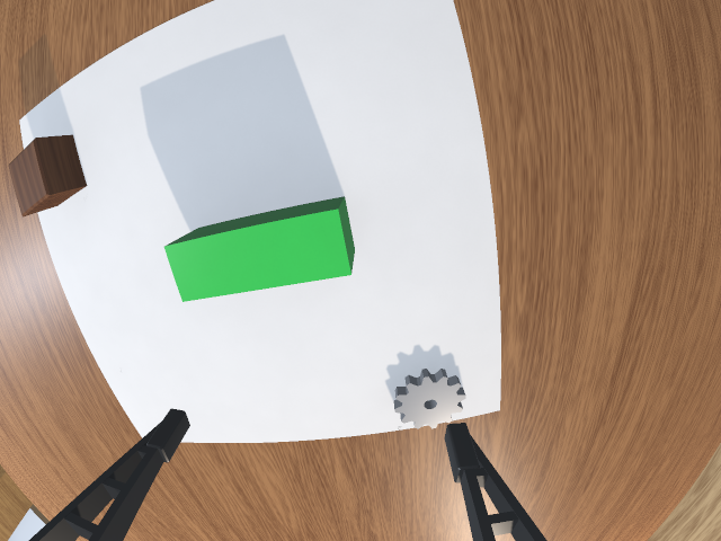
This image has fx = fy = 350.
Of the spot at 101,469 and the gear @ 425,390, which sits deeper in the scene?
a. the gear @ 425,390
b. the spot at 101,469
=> b
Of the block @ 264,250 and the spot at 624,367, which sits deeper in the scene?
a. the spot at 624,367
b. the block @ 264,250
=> a
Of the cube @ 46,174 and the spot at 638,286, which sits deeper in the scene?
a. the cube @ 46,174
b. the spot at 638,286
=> b
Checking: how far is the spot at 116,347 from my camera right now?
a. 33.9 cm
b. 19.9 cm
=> b
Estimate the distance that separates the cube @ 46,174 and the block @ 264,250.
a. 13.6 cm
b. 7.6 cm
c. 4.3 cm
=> a
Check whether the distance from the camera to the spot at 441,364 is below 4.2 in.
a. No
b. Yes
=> a
